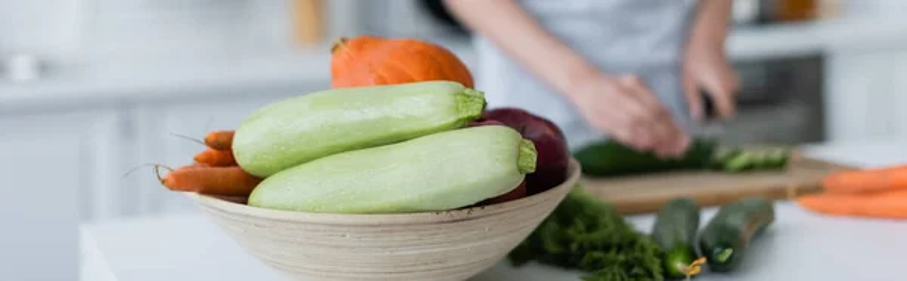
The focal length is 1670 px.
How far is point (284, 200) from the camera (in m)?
1.145
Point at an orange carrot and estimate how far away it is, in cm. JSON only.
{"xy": [210, 180], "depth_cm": 119.4}
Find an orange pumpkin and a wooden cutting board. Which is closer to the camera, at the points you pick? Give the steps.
Orange pumpkin: at (393, 62), depth ≈ 122.6 cm
Wooden cutting board: at (709, 186), depth ≈ 178.0 cm
Comparison: 122.6 < 178.0
Answer: orange pumpkin
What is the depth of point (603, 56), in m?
2.329
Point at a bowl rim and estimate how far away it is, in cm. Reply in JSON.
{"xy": [393, 218], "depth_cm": 112.4}
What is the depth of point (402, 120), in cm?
113.7
